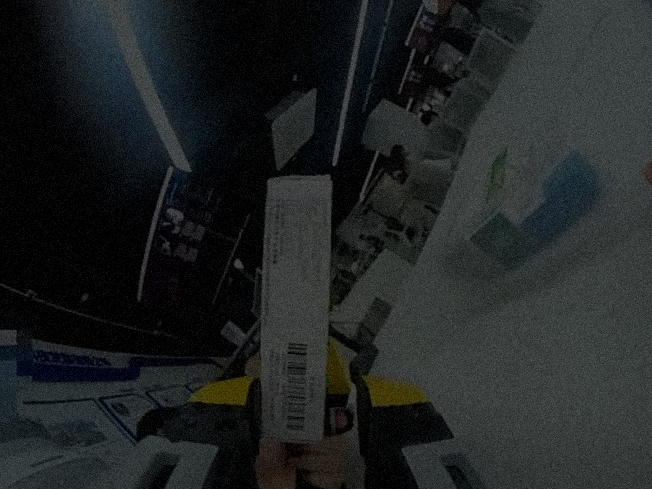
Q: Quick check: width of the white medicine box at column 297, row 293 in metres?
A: 0.026 m.
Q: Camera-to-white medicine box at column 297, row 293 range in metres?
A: 0.105 m.
